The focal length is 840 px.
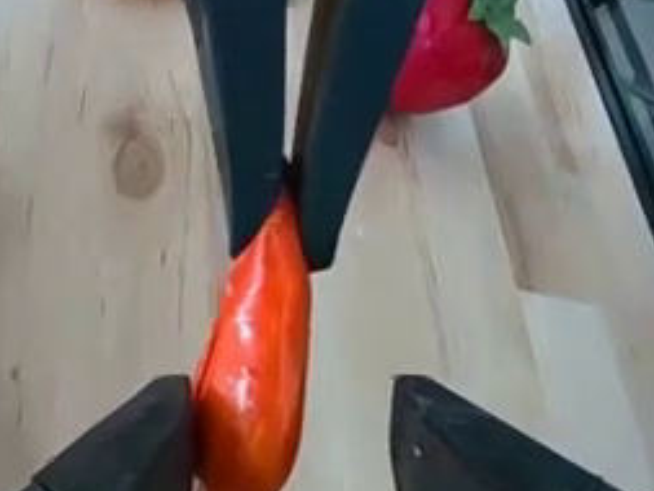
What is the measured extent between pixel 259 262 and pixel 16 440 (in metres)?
0.124

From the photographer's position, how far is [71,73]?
10.83 inches

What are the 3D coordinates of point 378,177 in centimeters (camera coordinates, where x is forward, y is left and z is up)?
(32.7, -1.9, 2.6)

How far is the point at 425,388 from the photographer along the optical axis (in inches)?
4.04

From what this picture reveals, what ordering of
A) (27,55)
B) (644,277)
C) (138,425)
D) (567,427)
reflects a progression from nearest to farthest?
1. (138,425)
2. (27,55)
3. (567,427)
4. (644,277)

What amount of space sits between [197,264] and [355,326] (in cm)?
5.8

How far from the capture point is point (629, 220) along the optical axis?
0.401m

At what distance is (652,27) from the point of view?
2.599 m

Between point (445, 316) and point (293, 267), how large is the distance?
7.90 inches

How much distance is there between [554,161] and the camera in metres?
0.395

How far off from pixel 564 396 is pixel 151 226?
0.539ft

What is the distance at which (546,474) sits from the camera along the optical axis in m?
0.078

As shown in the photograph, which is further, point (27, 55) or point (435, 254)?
point (435, 254)

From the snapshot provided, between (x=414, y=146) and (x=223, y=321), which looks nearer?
(x=223, y=321)

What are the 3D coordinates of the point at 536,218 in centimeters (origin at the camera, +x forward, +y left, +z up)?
(36.5, -8.6, 1.1)

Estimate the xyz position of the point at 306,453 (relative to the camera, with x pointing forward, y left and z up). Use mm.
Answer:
(247, 7, -62)

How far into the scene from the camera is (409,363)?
11.29 inches

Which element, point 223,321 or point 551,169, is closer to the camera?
point 223,321

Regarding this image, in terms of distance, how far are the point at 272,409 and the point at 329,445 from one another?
153 millimetres

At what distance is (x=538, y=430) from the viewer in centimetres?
30.1

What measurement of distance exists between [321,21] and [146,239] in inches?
5.88

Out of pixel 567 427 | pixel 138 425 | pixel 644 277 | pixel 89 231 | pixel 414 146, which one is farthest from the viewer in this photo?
pixel 644 277

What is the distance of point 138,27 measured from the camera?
30.3 cm
